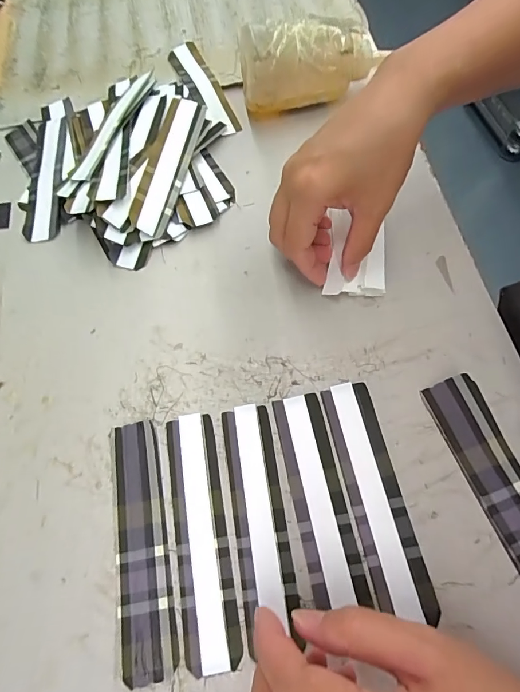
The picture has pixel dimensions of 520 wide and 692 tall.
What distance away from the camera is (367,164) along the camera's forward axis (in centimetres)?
23.8

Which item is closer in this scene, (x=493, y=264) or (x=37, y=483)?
(x=37, y=483)

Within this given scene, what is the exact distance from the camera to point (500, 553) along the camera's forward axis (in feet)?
0.749

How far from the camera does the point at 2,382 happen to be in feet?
0.946

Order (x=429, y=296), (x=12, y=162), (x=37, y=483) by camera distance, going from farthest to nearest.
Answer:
(x=12, y=162), (x=429, y=296), (x=37, y=483)

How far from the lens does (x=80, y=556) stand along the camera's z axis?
0.239m

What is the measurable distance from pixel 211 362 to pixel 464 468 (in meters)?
0.180

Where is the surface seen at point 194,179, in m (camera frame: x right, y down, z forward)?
(-0.057, -0.144, 0.344)

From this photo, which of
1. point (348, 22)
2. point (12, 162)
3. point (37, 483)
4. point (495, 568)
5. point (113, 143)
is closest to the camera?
point (495, 568)

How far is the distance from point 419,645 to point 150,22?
23.28 inches

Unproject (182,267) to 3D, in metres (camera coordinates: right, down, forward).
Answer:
(-0.062, -0.063, 0.323)

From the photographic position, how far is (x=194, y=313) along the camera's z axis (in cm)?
30.6

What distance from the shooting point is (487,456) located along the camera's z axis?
24.8cm

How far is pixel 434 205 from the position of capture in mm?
331

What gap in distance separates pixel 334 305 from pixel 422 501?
14.4 cm

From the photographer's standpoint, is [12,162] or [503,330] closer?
[503,330]

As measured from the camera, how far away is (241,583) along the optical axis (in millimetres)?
233

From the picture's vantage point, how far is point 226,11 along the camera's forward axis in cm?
44.7

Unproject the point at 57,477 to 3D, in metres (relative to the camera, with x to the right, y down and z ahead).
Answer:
(-0.131, 0.086, 0.258)

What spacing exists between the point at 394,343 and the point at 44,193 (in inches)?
12.62

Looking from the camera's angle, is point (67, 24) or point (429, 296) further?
point (67, 24)

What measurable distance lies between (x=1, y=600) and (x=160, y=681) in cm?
10.3

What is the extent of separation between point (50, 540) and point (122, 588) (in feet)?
0.175
